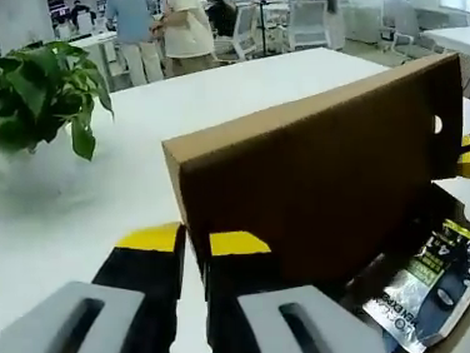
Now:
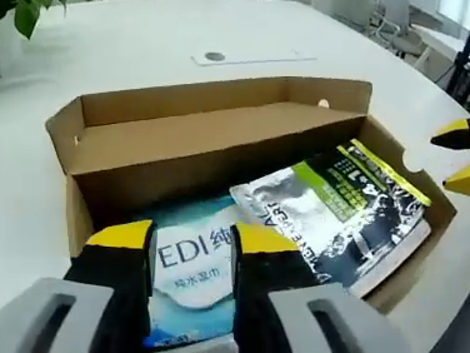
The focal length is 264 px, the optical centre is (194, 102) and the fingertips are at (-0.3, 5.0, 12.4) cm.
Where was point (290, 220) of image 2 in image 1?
[392, 299]
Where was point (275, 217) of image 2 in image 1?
[382, 300]
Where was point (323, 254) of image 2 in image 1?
[418, 314]
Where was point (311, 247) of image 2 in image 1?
[411, 312]
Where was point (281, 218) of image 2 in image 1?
[386, 299]
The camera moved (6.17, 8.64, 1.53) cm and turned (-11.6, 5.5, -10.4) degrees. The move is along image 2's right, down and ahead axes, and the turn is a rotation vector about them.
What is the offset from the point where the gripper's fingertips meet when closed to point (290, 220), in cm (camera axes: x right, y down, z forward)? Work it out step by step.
In image 1: (392, 299)
Lens distortion: too large to triangulate
Depth ≈ 17.1 cm
Right of the camera ≈ 7.1 cm
Down from the camera ≈ 8.7 cm
From the fingertips = (right, down, depth) - fingertips = (7.1, 8.7, 17.1) - (-0.3, 5.0, 12.4) = (7.4, 3.7, 4.7) cm
Between the fingers? no
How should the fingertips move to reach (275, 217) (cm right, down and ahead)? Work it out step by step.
In image 1: (382, 300)
Lens distortion: too large to triangulate
Depth ≈ 17.6 cm
Right of the camera ≈ 6.0 cm
Down from the camera ≈ 8.5 cm
From the fingertips = (right, down, depth) - fingertips = (6.0, 8.5, 17.6) - (-0.3, 5.0, 12.4) = (6.3, 3.5, 5.2) cm
Between the fingers? no
